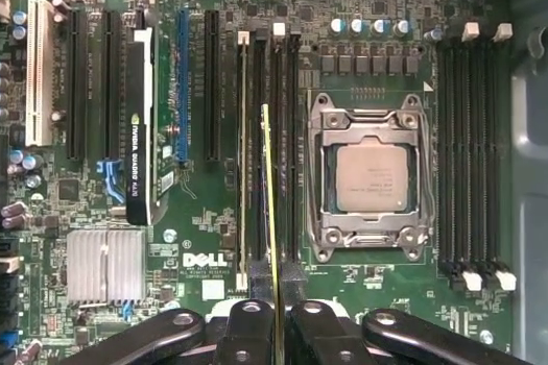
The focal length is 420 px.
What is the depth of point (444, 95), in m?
0.256
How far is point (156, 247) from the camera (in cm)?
25.1
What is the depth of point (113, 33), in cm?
24.4
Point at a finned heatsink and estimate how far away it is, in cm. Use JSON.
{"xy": [104, 266], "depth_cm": 23.9}
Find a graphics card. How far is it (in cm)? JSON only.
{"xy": [140, 148], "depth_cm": 18.2}
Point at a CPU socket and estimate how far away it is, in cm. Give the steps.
Location: (372, 179)
Edges: (368, 109), (371, 247)
Span in pixels = √((371 − 368)² + (247 − 109)²) = 138 px
Physical span ≈ 8.3 cm
Depth = focal length × physical span / span in pixels = 420 × 8.3 / 138 = 25.3 cm
